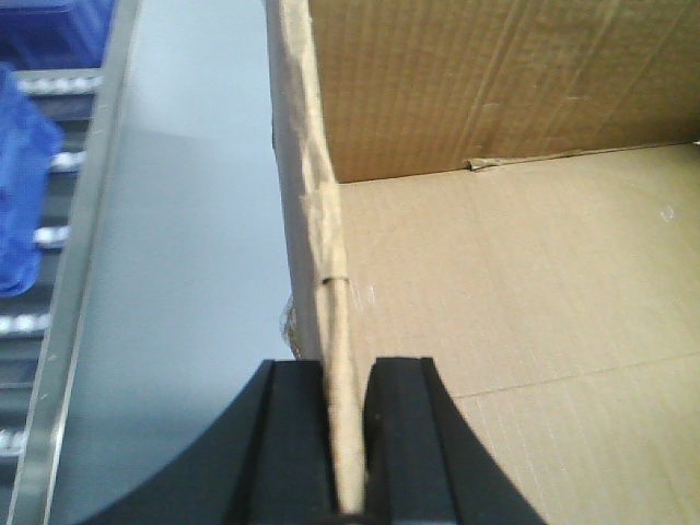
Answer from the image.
Check if the point at column 488, row 20 is closer to camera than the carton at column 525, row 307. Write 1 for yes and 0 for no.
1
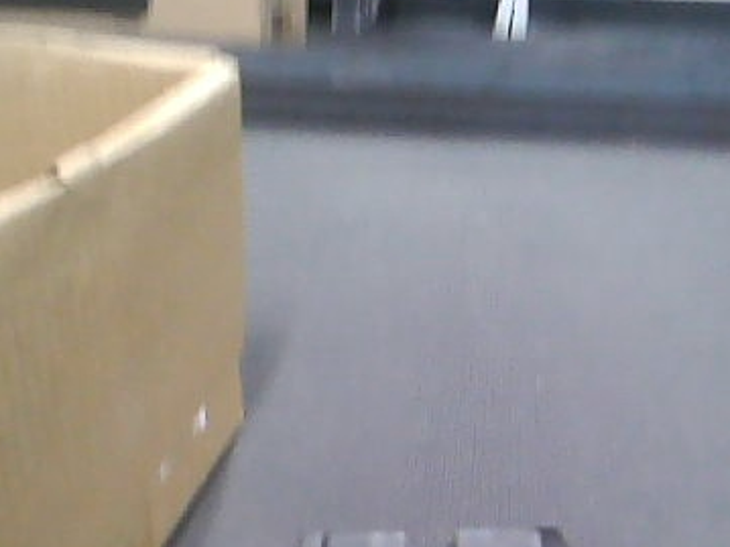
Check if the point at column 181, row 232 is closer to camera than the point at column 403, row 167. Write 1 for yes and 0 for no.
1
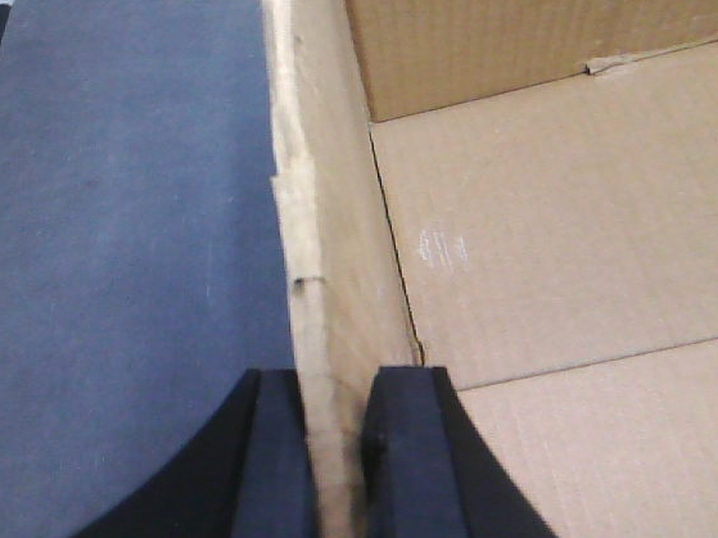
Check if the carton at column 578, row 243 is closer to camera than the dark grey conveyor at column 117, row 270. Write 1 for yes and 0 for no.
1
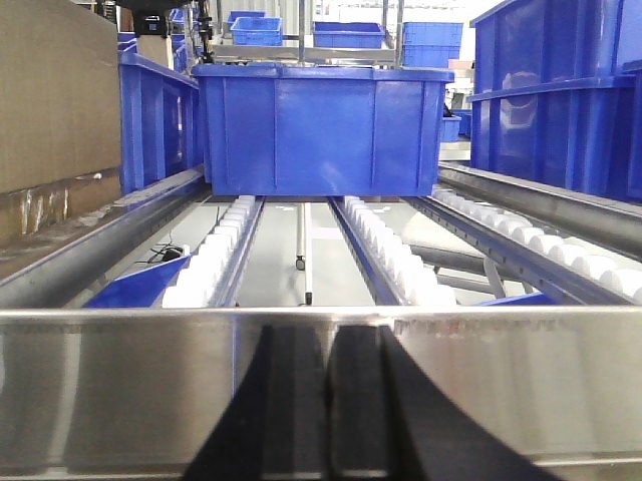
Check if the white roller tracks at column 216, row 261 is closer to camera than the rail at column 121, row 381. Write 1 for yes and 0 for no.
0
